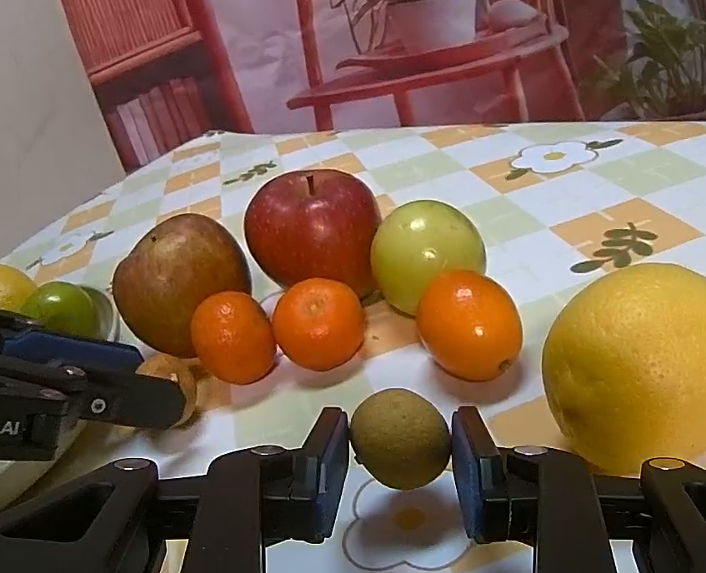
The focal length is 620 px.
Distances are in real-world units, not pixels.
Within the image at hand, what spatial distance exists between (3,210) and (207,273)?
48.67 inches

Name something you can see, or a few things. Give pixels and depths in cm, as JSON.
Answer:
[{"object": "lemon", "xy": [648, 362], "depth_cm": 14.0}]

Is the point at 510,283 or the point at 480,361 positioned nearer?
the point at 480,361

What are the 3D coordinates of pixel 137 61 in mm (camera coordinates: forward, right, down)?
(878, -336, -344)

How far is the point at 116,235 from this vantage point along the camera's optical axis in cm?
50.9

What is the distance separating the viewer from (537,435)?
197 mm

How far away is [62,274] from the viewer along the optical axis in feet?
1.526

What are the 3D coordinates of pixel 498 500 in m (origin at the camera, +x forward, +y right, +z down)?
(0.101, 0.025, 0.037)

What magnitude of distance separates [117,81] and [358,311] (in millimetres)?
802

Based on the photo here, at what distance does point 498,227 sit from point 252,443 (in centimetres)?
17.8

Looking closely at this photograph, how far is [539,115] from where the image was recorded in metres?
1.024

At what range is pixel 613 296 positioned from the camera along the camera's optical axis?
0.156 metres

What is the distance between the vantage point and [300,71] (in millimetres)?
937

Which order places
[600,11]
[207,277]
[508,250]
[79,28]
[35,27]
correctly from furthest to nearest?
[35,27]
[600,11]
[79,28]
[508,250]
[207,277]

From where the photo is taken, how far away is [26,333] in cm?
21.8

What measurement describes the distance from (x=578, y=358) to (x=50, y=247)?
517mm

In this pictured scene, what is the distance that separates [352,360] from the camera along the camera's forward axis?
0.873 ft

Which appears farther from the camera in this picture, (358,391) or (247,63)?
(247,63)
